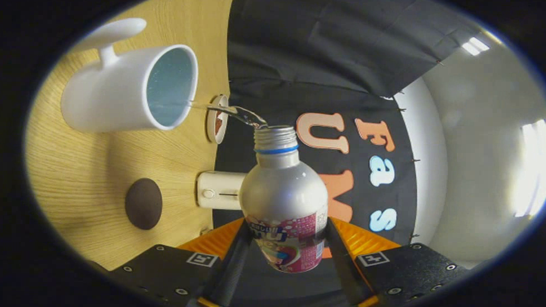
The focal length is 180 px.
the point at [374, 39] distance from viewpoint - 561 mm
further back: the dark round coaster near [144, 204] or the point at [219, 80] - the point at [219, 80]
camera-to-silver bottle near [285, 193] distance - 104 mm
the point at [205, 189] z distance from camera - 475 mm
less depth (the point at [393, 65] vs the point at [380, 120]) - the point at [393, 65]
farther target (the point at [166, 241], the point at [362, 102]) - the point at [362, 102]
